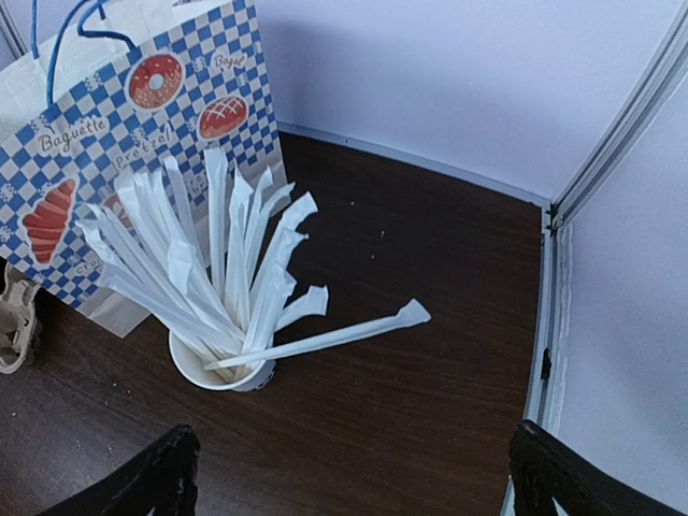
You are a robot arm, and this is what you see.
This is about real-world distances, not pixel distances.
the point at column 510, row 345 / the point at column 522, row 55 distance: 34 cm
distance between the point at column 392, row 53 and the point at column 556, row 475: 47 cm
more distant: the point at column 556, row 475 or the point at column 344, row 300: the point at column 344, row 300
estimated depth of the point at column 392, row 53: 41 cm
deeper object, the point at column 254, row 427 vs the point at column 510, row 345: the point at column 510, row 345
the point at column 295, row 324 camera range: 39 cm
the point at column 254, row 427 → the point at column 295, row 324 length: 12 cm
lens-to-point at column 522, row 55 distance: 36 cm
